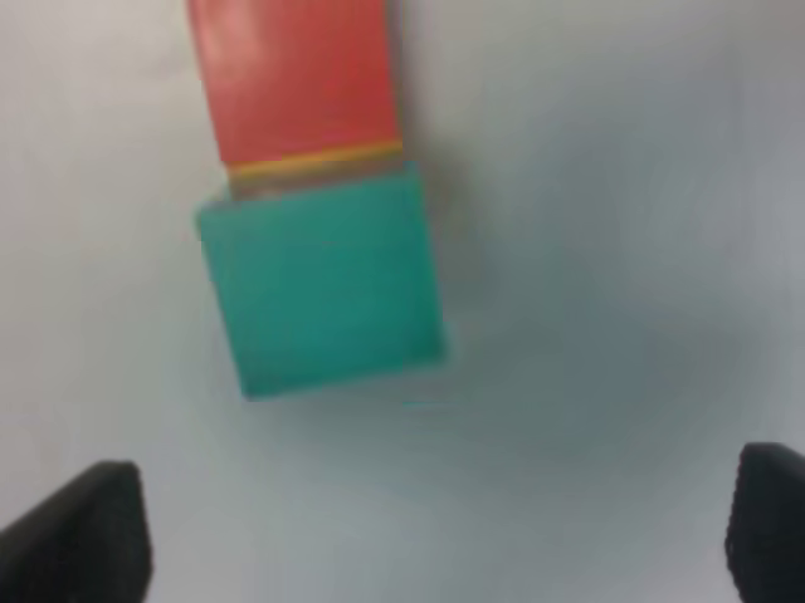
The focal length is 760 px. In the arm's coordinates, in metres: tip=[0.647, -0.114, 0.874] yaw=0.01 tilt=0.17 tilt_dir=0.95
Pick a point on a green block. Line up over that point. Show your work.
Green block: at (322, 275)
Where the gripper would land: (363, 310)
Error right in the picture ≈ -0.014 m
Error up in the picture ≈ 0.027 m
Picture right, in the arm's axes = (cos(yaw), sin(yaw)) = (cos(0.01), sin(0.01)) = (1.000, 0.010)
Picture up, in the arm's axes = (-sin(yaw), cos(yaw)) = (-0.010, 1.000)
Move = error right × picture right + error up × picture up = -0.014 × (1.000, 0.010) + 0.027 × (-0.010, 1.000) = (-0.014, 0.027) m
Goal = tip + move = (0.647, -0.114) + (-0.014, 0.027) = (0.633, -0.087) m
Length of the move = √((-0.014)² + 0.027²) = 0.030 m
Lined up already (within 0.02 m)? 0.030 ≥ 0.02, so no
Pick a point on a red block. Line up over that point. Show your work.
Red block: at (294, 69)
Where the gripper would land: (363, 310)
Error right in the picture ≈ -0.018 m
Error up in the picture ≈ 0.065 m
Picture right, in the arm's axes = (cos(yaw), sin(yaw)) = (cos(0.01), sin(0.01)) = (1.000, 0.010)
Picture up, in the arm's axes = (-sin(yaw), cos(yaw)) = (-0.010, 1.000)
Move = error right × picture right + error up × picture up = -0.018 × (1.000, 0.010) + 0.065 × (-0.010, 1.000) = (-0.019, 0.065) m
Goal = tip + move = (0.647, -0.114) + (-0.019, 0.065) = (0.628, -0.049) m
Length of the move = √((-0.019)² + 0.065²) = 0.068 m
Lined up already (within 0.02 m)? 0.068 ≥ 0.02, so no
